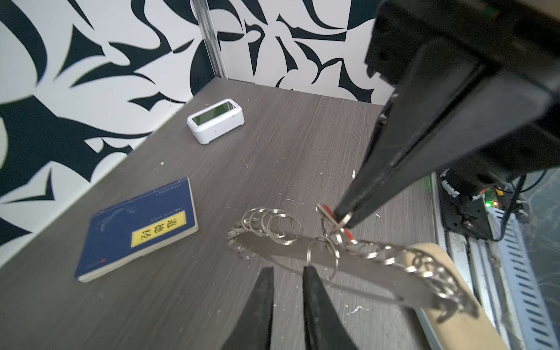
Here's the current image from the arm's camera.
the yellow label located at (166, 225) lateral offset from jaws - left 22.1 cm
TCP lateral offset to the blue book located at (148, 221) - left 25.8 cm
